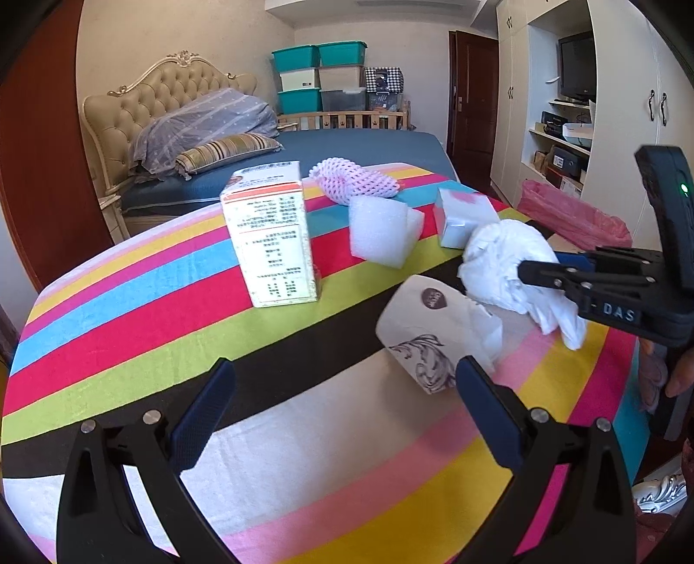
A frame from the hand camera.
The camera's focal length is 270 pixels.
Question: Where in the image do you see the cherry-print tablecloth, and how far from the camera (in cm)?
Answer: No cherry-print tablecloth in this image

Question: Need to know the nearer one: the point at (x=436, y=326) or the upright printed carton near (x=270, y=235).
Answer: point at (x=436, y=326)

